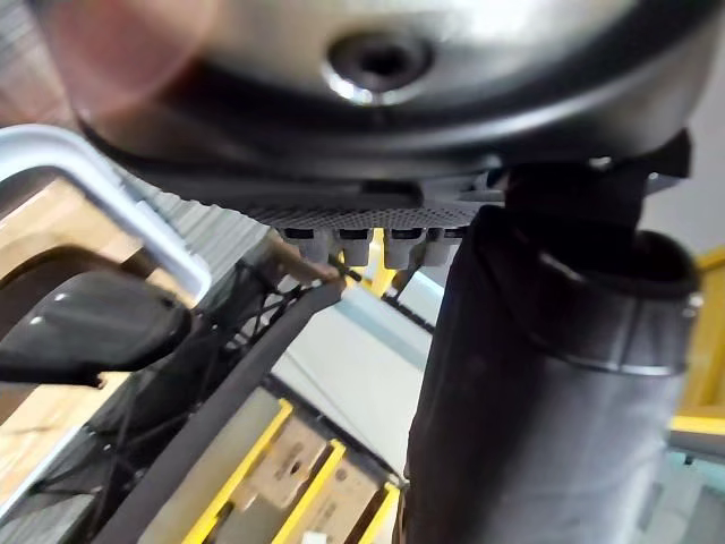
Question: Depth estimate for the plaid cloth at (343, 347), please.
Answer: no plaid cloth in view

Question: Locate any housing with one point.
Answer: (85, 329)

